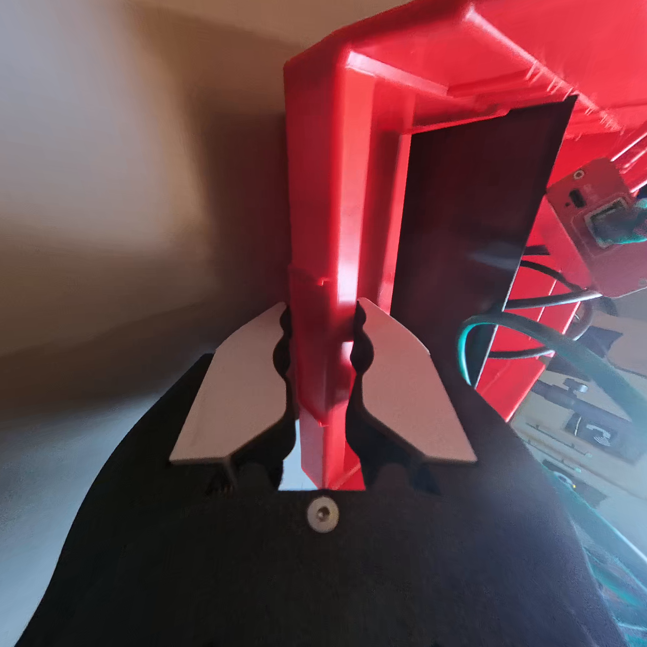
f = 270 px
How far does the camera sit from the red bin at x=324, y=175? Answer in a sentence.

Along the camera's viewing axis, the red bin at x=324, y=175 is 8.7 cm out.

Tell me the distance between the spot at x=314, y=379 and the spot at x=188, y=115. Answer in a sentence.

The spot at x=314, y=379 and the spot at x=188, y=115 are 11.4 cm apart.

Between the spot at x=188, y=115 and the red switch at x=572, y=221, which is nearer the lens? Answer in a sentence.

Looking at the red switch at x=572, y=221 and the spot at x=188, y=115, the camera sits closer to the spot at x=188, y=115.

Farther one, the spot at x=116, y=266 or the spot at x=481, y=416? Answer in a sentence.

Seen from the camera, of the spot at x=116, y=266 and the spot at x=481, y=416 the further one is the spot at x=116, y=266.

Depth of the spot at x=83, y=19 from the viewer? Answer in a sentence.

The z-distance from the camera to the spot at x=83, y=19 is 7.1 cm.

Compare the spot at x=314, y=379 with the spot at x=366, y=222: which one is closer to the camera? Answer in a sentence.

Comparing the spot at x=314, y=379 and the spot at x=366, y=222, the smaller distance from the camera belongs to the spot at x=314, y=379.

How far off is the spot at x=31, y=494 from whoever took this picture? Answer in a sentence.

The spot at x=31, y=494 has a depth from the camera of 10.5 cm.

